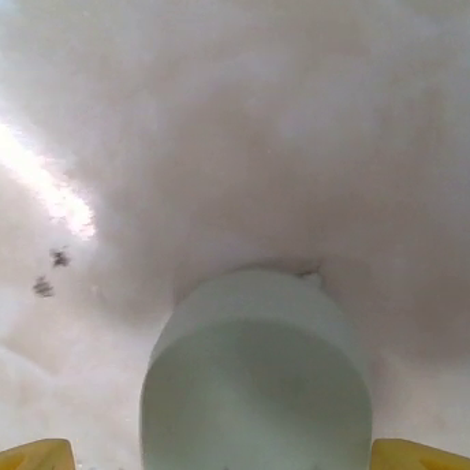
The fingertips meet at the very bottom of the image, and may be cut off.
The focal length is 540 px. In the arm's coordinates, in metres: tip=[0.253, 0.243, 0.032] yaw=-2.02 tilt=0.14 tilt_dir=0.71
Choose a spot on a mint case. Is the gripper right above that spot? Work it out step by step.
Mint case: pixel (256, 429)
Where the gripper would land: (222, 465)
Error right in the image: about 0.006 m
Error up in the image: about 0.009 m
Image right, in the arm's axes = (cos(yaw), sin(yaw)) = (cos(-2.02), sin(-2.02)) = (-0.434, -0.901)
Image up, in the arm's axes = (-sin(yaw), cos(yaw)) = (0.901, -0.434)
Move = error right * image right + error up * image up = 0.006 * (-0.434, -0.901) + 0.009 * (0.901, -0.434) = (0.006, -0.009) m
New position = tip + move = (0.253, 0.243) + (0.006, -0.009) = (0.259, 0.234) m
Length of the move = sqrt(0.006^2 + (-0.009)^2) = 0.011 m
Lined up (within 0.02 m)? 0.011 < 0.02, so yes
